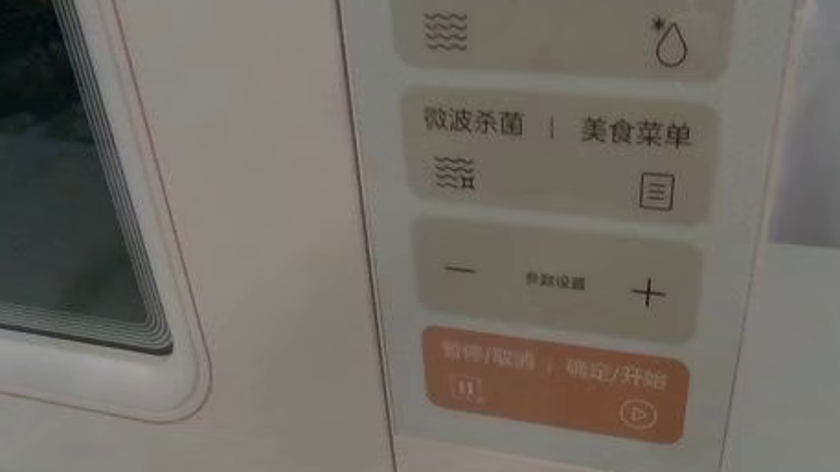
What is the longest dimension of the button at (605, 283)? In inches, please. Reply in plain English.
Answer: Estimated 2.3 in.
